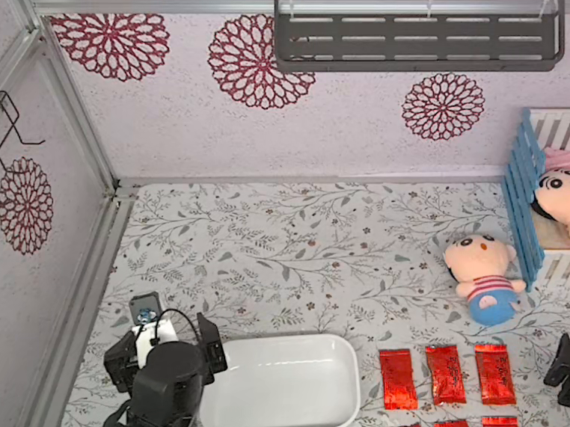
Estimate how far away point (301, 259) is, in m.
1.114
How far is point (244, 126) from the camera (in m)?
1.176
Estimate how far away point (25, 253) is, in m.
0.978
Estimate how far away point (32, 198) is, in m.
1.001
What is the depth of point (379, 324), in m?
1.010
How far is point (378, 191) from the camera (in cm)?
123.6
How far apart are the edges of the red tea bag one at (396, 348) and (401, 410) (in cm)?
10.4
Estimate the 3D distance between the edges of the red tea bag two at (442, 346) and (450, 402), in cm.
9.2
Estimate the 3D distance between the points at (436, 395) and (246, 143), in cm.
65.9
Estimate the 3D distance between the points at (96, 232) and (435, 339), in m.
0.767
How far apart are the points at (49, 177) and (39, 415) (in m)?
0.429
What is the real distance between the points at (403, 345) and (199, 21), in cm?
68.4
